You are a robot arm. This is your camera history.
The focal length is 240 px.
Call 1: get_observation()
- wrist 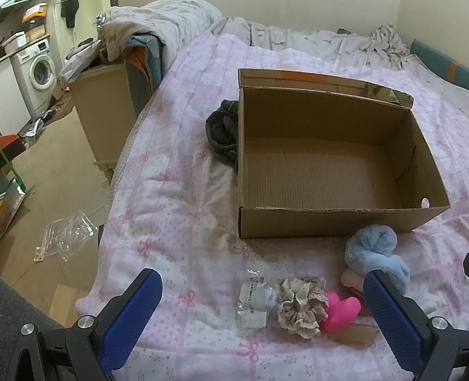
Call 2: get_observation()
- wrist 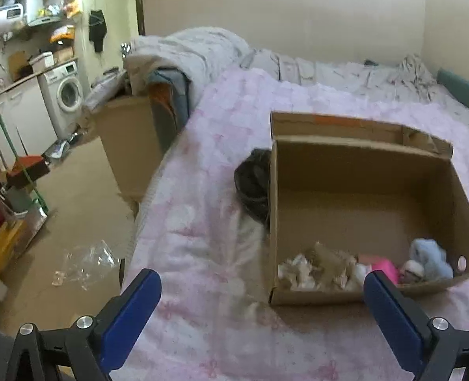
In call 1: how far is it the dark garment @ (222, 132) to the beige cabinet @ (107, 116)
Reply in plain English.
It comes to 65.0 centimetres.
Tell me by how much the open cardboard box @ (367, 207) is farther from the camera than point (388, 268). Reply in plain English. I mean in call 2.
About 9.8 centimetres.
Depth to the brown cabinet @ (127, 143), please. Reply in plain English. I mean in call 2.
I'd say 85.4 centimetres.
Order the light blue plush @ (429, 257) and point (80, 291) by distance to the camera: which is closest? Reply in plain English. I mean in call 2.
The light blue plush @ (429, 257) is nearer.
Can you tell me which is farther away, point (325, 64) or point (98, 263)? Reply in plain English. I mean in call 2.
Point (325, 64) is the farther one.
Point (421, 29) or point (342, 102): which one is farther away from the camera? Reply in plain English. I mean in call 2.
The more distant is point (421, 29).
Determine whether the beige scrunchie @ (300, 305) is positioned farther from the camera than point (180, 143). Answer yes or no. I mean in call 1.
No
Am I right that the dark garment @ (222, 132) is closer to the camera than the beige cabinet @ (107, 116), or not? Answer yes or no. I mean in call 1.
Yes
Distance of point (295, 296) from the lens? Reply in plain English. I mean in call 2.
It's about 20.6 centimetres away.
